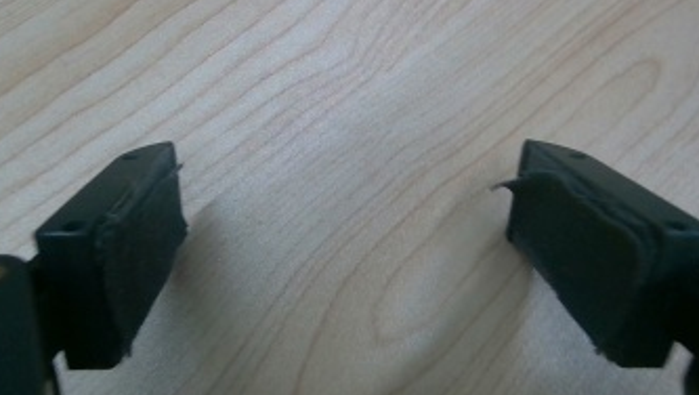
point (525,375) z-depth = 10 cm.
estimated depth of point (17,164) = 11 cm.
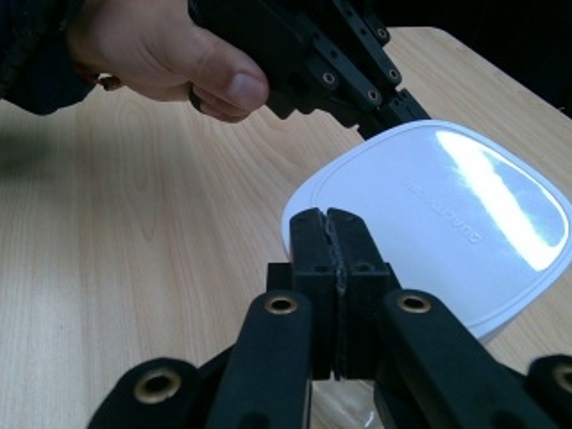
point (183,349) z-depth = 21 cm.
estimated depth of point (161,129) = 34 cm.
